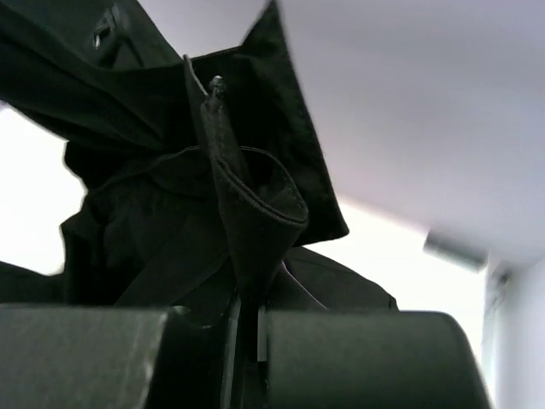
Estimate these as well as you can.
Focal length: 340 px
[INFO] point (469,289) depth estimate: 59.6cm
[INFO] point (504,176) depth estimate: 49.9cm
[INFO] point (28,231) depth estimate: 61.6cm
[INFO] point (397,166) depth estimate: 57.1cm
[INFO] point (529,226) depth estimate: 54.7cm
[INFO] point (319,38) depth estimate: 46.0cm
